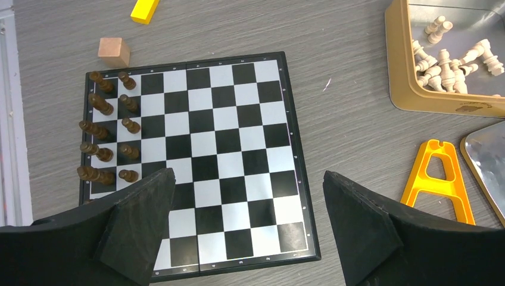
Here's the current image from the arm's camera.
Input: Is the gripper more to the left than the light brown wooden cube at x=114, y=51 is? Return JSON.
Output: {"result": false}
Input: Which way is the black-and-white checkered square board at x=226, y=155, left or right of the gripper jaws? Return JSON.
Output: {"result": "left"}
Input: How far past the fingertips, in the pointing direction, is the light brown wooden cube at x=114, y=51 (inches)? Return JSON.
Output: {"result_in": 9.6}
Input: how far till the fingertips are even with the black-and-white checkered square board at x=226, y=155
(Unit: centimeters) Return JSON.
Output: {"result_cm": 11.9}
